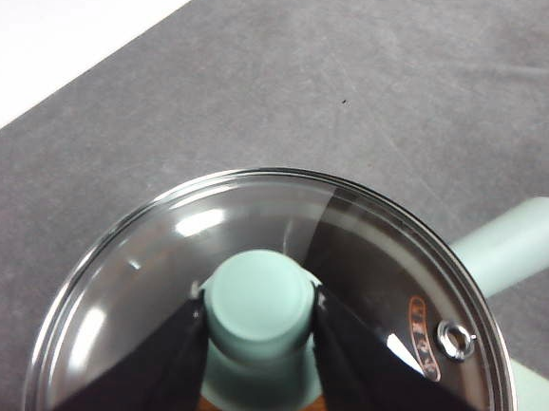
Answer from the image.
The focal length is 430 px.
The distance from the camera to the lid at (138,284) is 17.8 centimetres.
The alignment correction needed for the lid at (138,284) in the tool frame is 5.1 centimetres left and 2.5 centimetres down.
